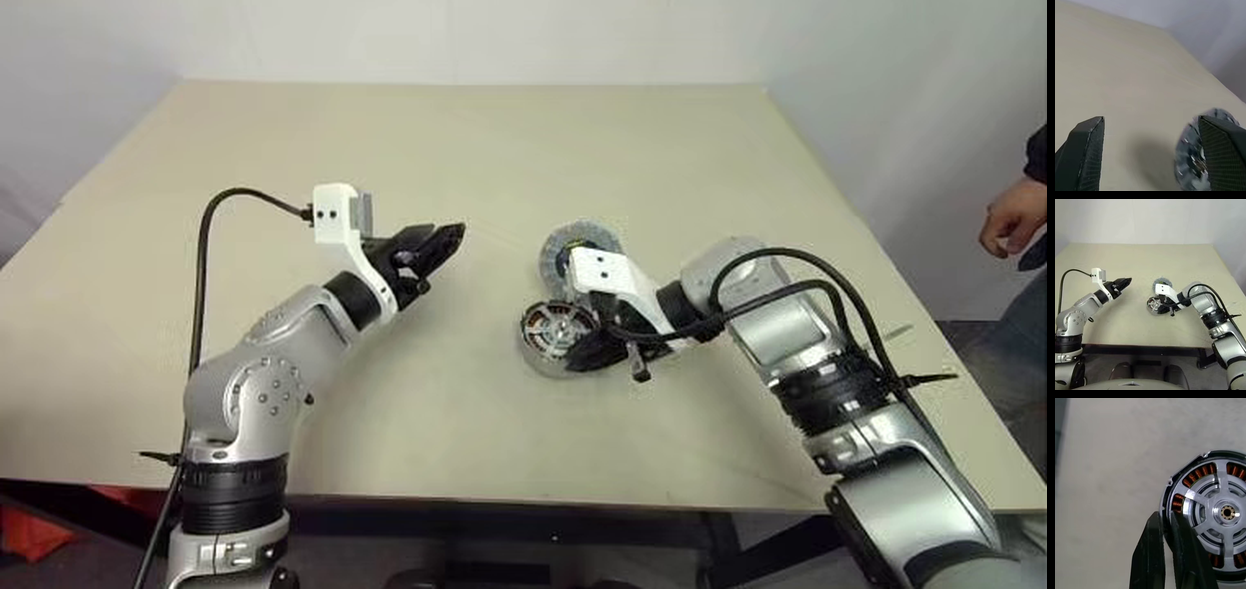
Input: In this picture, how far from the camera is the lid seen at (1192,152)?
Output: 21.5 cm
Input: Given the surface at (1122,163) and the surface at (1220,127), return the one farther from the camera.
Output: the surface at (1122,163)
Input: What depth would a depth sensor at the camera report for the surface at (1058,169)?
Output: 6.4 cm
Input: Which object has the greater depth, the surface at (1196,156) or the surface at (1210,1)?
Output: the surface at (1210,1)
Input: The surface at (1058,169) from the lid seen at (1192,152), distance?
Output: 16.7 cm
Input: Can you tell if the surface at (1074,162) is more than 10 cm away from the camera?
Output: no
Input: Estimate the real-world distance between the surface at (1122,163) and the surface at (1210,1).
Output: 80.1 cm
